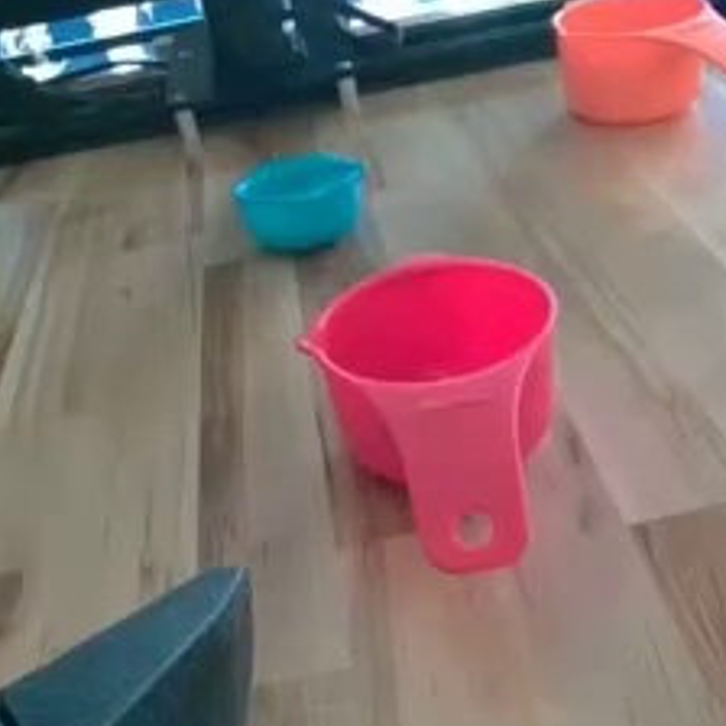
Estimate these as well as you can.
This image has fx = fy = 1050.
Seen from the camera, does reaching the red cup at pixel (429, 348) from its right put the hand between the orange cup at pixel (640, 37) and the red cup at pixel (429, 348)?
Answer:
yes
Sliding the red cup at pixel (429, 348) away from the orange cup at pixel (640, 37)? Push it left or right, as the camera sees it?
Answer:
left
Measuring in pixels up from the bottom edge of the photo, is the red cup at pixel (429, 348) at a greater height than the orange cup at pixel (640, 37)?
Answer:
no
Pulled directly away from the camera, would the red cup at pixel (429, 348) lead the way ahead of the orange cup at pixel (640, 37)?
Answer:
no
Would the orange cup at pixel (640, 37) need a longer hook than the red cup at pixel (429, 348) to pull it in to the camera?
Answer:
yes
